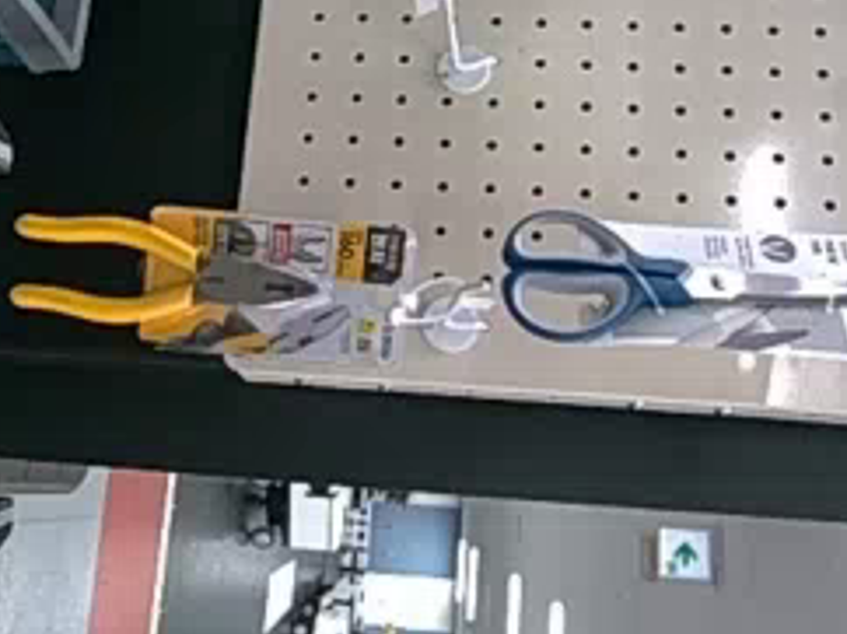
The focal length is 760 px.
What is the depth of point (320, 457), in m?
0.477
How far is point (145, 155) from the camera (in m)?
0.512
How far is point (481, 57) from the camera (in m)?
0.484
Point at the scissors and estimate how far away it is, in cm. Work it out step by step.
Location: (628, 281)
Edge pixels: (505, 276), (820, 276)
Apparent span = 820 - 505 = 315 px
Physical span ≈ 15.1 cm
Distance = focal length · physical span / apparent span = 760 · 15.1 / 315 = 36.4 cm
